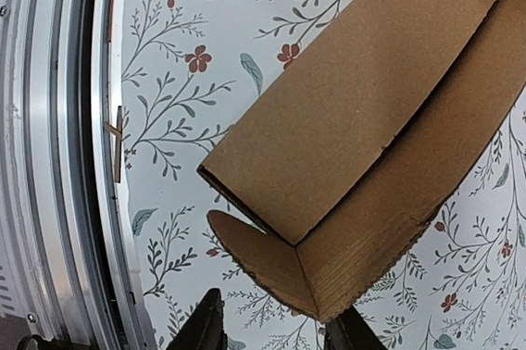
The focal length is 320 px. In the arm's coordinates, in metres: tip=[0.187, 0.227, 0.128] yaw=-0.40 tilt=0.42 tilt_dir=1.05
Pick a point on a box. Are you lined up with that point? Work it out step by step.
Box: pixel (341, 163)
Going straight down, the gripper lands at: (263, 213)
Gap right in the image ≈ 0.026 m
Gap up in the image ≈ 0.043 m
Image right, in the arm's axes = (cos(yaw), sin(yaw)) = (cos(-0.40), sin(-0.40)) = (0.921, -0.389)
Image up, in the arm's axes = (-sin(yaw), cos(yaw)) = (0.389, 0.921)
Move = gap right * image right + gap up * image up = 0.026 * (0.921, -0.389) + 0.043 * (0.389, 0.921) = (0.041, 0.029) m
New position = tip + move = (0.187, 0.227) + (0.041, 0.029) = (0.228, 0.256) m
Distance to move = sqrt(0.041^2 + 0.029^2) = 0.050 m
Lined up (within 0.02 m)? 0.050 >= 0.02, so no
